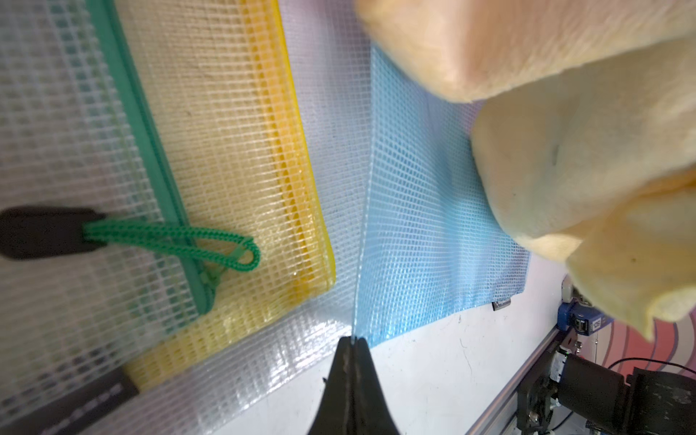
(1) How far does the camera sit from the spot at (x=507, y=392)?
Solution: Roughly 26.2 cm
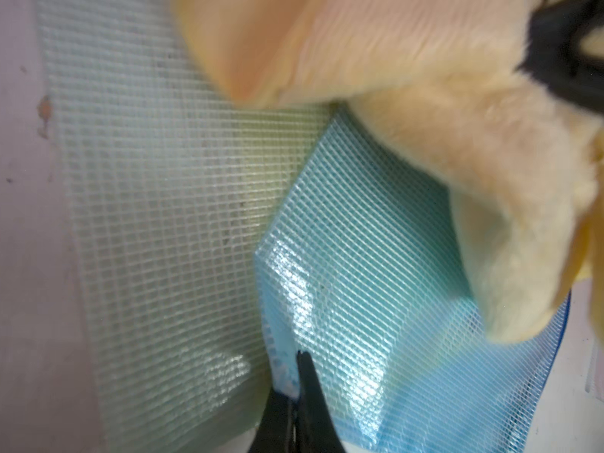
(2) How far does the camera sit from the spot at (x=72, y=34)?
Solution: Roughly 6.3 cm
